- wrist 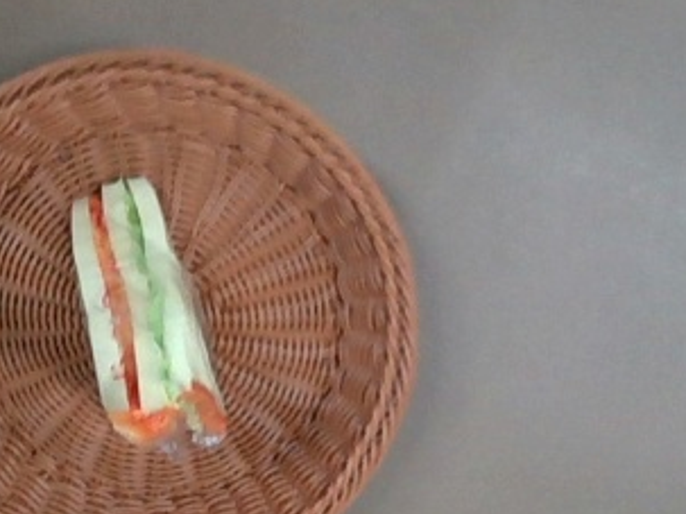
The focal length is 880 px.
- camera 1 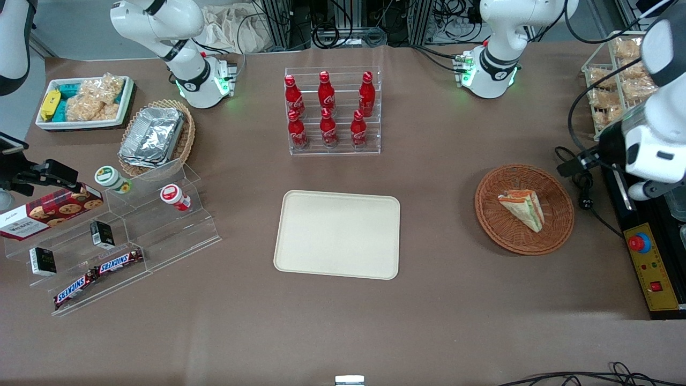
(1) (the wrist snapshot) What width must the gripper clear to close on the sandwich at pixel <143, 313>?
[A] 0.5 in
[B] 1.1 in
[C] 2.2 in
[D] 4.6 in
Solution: [C]
